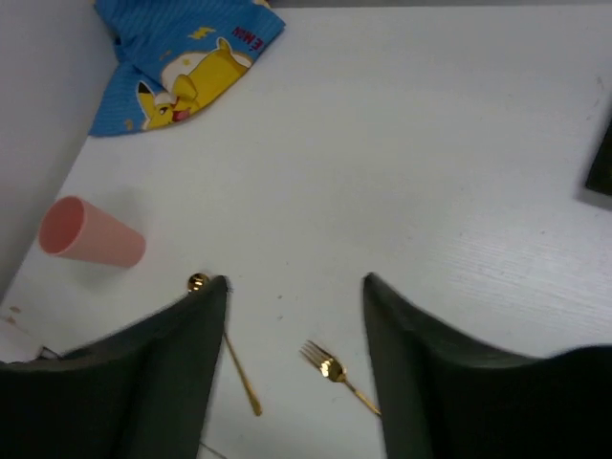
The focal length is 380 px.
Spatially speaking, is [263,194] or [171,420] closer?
[171,420]

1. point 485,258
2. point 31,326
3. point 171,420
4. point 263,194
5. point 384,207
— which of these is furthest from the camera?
point 31,326

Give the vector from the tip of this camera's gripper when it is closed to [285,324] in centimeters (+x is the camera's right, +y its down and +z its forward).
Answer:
(-2.4, 10.0, 33.8)

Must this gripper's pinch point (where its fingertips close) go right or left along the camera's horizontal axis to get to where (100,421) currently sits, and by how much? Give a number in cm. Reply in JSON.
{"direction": "left", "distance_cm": 2.8}

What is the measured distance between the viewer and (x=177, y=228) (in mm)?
595

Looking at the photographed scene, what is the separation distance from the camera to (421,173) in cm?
48.6

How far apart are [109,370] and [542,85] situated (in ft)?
1.85

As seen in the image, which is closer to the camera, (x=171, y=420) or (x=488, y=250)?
(x=171, y=420)

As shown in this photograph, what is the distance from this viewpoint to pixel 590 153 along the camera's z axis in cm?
42.8

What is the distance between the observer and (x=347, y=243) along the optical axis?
49.3 cm

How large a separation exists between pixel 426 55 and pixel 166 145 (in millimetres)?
448

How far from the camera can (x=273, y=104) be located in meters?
0.61

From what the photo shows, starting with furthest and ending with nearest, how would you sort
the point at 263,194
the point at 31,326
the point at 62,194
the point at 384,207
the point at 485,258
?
the point at 62,194
the point at 31,326
the point at 263,194
the point at 384,207
the point at 485,258

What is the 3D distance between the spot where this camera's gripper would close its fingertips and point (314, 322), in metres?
0.34

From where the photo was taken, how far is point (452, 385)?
5.5 centimetres

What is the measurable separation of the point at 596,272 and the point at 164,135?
25.92 inches

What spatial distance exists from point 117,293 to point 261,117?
1.188ft

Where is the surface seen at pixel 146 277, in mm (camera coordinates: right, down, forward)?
(-250, 71, 585)

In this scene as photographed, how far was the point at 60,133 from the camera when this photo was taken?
737 millimetres

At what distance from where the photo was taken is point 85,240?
0.49 meters

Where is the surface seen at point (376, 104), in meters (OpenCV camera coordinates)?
(0.098, -0.184, 0.543)

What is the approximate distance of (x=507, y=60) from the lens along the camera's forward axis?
0.50 m

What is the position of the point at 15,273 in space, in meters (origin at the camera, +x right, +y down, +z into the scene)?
(-0.564, 0.080, 0.721)

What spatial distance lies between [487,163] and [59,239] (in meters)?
0.58

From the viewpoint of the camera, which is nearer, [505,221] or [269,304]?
[505,221]

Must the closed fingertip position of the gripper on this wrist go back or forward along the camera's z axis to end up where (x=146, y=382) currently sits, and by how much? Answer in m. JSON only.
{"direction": "back", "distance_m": 0.075}

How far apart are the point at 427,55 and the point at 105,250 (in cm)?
53.7
